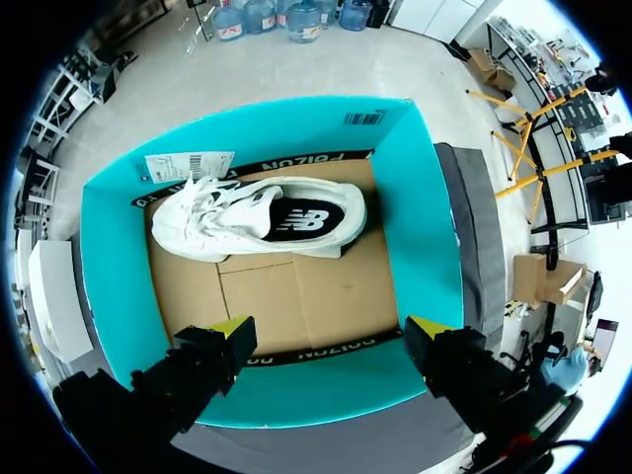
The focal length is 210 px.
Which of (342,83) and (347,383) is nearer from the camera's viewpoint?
(347,383)

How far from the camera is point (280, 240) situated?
227 mm

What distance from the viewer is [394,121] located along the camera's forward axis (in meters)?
0.190

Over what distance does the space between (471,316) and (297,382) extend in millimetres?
347

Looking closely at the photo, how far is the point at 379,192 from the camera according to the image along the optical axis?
0.289 metres

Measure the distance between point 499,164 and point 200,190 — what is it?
2.055 m

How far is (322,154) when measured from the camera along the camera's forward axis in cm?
26.1

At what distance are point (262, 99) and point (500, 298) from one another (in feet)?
4.941

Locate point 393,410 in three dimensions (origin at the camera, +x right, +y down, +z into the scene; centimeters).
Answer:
(12.6, 33.6, 30.1)

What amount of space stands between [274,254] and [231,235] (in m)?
0.114

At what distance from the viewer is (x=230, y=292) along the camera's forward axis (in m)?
0.270

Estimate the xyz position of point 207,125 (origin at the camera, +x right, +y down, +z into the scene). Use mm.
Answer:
(-110, -105, 140)

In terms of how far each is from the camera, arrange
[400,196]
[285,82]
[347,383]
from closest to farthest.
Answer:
[347,383], [400,196], [285,82]

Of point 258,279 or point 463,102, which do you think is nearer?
point 258,279

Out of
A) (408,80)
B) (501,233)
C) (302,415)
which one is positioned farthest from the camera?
(408,80)

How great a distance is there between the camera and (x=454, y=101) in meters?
1.246

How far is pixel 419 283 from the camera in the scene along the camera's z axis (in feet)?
0.732

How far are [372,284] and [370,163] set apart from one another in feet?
0.598

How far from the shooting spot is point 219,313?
266mm

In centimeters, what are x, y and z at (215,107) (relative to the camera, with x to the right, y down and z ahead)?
(-76.3, -90.3, 100.2)

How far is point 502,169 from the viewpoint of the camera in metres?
1.281

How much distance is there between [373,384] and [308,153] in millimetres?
283

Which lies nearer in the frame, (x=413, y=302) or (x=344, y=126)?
(x=344, y=126)
